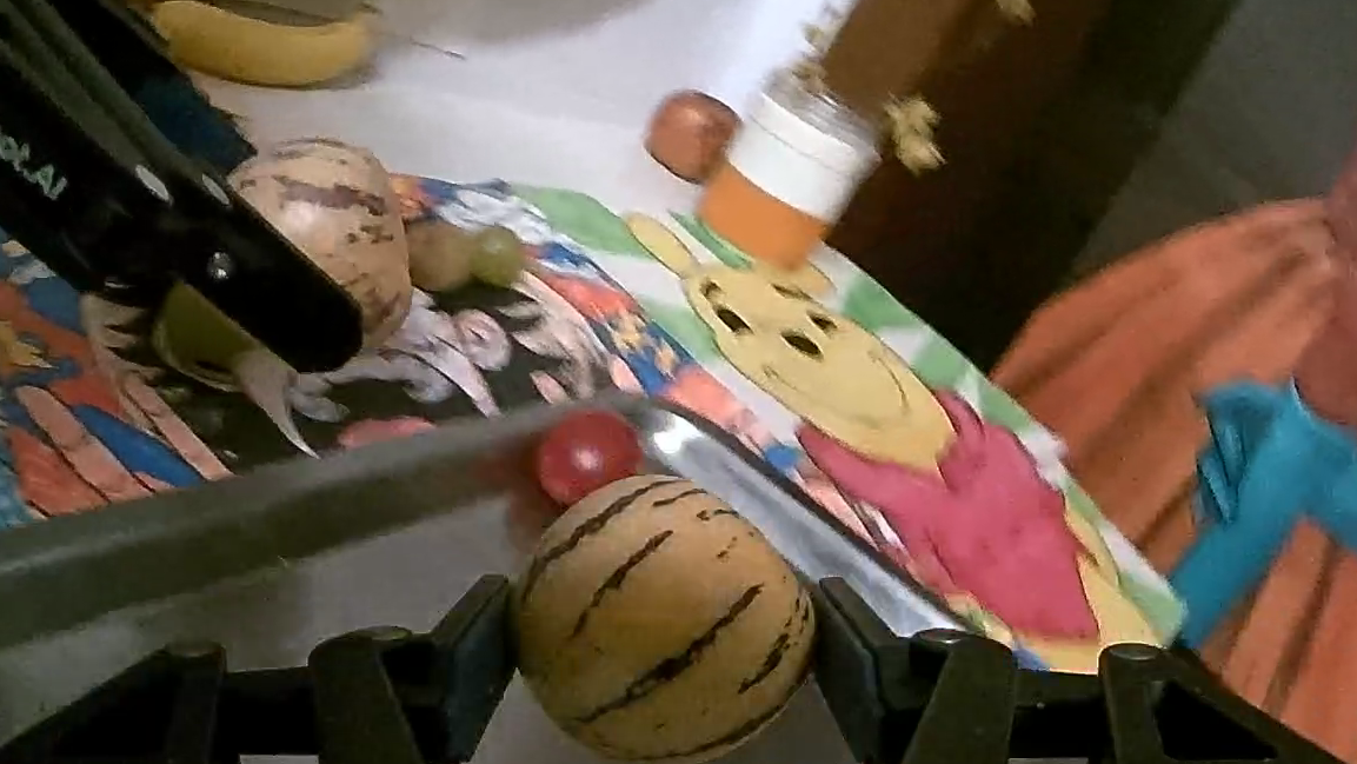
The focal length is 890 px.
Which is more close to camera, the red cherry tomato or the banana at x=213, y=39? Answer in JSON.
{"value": "red cherry tomato"}
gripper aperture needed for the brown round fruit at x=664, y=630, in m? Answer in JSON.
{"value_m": 0.043}
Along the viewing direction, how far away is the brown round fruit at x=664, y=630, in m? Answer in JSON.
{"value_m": 0.122}
